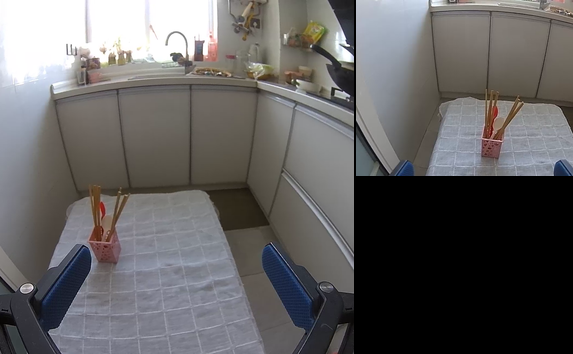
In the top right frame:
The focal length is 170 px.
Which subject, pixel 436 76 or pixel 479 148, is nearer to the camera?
pixel 479 148

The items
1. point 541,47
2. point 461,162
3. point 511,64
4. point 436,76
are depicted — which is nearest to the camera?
point 461,162

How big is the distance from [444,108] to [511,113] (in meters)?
0.40

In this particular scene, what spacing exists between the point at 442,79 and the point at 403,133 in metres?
0.57

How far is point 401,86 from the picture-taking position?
0.71m

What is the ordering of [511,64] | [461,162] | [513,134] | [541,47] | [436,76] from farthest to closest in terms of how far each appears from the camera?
[436,76], [511,64], [541,47], [513,134], [461,162]

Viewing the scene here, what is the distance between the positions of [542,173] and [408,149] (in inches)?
24.77

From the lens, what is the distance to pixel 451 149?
21.48 inches

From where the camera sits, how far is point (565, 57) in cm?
95.5

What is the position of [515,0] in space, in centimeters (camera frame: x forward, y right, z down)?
(117.1, 38.2, -72.9)

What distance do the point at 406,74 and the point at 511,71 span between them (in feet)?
2.21

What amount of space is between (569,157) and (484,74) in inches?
30.87

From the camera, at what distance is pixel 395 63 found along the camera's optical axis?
0.65 meters

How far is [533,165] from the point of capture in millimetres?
471

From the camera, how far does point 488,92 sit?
121.0 centimetres

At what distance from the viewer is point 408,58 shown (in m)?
0.76

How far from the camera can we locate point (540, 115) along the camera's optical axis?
0.68m

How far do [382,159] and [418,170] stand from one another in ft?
1.51

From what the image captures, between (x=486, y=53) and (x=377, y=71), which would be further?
(x=486, y=53)

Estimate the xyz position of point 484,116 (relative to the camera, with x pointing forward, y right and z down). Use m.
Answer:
(0.695, 0.084, 0.120)

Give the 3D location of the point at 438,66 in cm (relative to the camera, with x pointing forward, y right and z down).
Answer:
(116.8, -18.2, -15.3)

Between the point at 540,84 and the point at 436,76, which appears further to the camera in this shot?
the point at 436,76

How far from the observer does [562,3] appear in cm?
117.8
